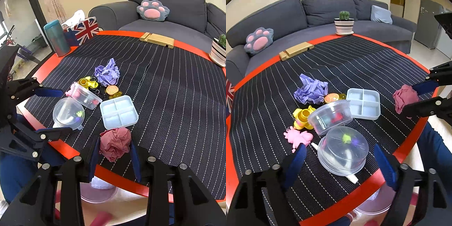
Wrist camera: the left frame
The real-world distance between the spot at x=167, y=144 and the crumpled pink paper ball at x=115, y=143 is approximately 101 millimeters.
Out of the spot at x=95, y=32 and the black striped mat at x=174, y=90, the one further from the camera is the spot at x=95, y=32.
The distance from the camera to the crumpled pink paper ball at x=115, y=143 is 103 millimeters.
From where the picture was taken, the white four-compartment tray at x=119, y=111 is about 184 millimeters away.
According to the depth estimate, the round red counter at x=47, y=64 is 349 millimeters from the camera.
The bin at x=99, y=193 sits 426 millimeters from the camera.
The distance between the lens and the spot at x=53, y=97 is 242 millimeters.
